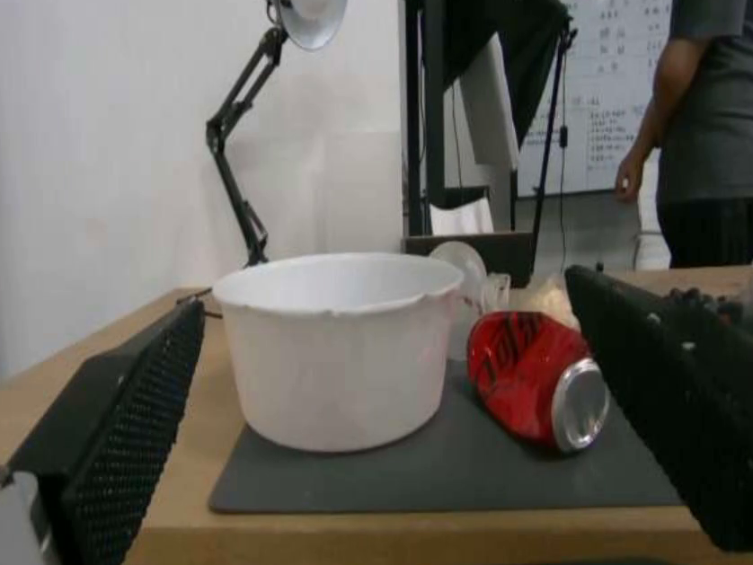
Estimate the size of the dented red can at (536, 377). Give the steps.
Physical size ~ 12.1 cm
Edges: (468, 354), (609, 403)
Apparent size = sqrt((609 - 468)**2 + (403 - 354)**2) = 149 px
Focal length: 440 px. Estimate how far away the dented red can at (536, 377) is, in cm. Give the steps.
Distance from the camera = focal length * physical size / apparent size = 440 * 12.1 / 149 = 35.7 cm
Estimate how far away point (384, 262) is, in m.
0.494
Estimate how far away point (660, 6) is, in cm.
245.6
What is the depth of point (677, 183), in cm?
117.9
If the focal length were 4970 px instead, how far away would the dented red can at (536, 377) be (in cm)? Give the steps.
Distance from the camera = focal length * physical size / apparent size = 4970 * 12.1 / 149 = 403.6 cm
